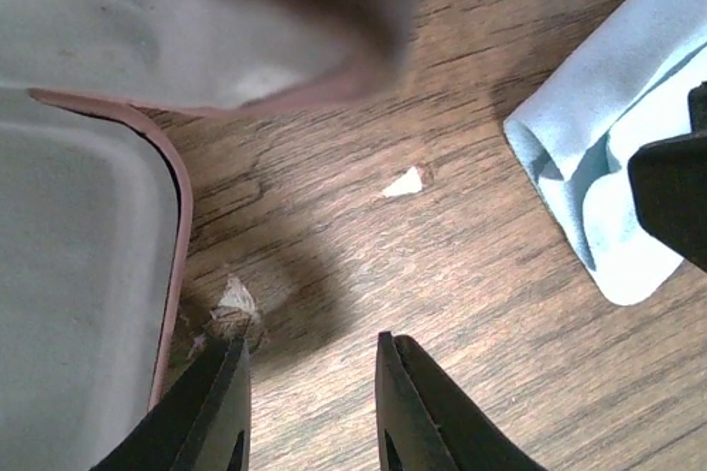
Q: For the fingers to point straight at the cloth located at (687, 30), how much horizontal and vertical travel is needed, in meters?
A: Right 0.074 metres, then up 0.050 metres.
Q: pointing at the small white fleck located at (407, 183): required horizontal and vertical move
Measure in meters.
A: Right 0.018 metres, then up 0.025 metres.
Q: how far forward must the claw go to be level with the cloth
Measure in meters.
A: Approx. 0.038 metres.
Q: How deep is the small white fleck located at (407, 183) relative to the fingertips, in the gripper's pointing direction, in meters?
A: Approx. 0.022 metres.
